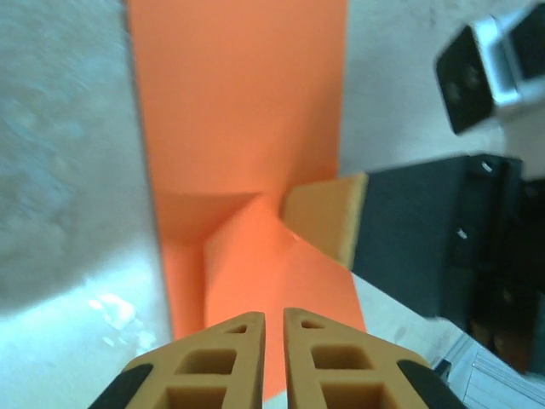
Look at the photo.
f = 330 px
the orange sheet at pixel (239, 77) L/R of the jaws	Left.
the orange sheet at pixel (239, 77) vertical displacement from end effector boresight, wrist camera	Up 6.0 cm.
the orange sheet at pixel (239, 77) offset from fingertips along pointing direction	5.4 cm.
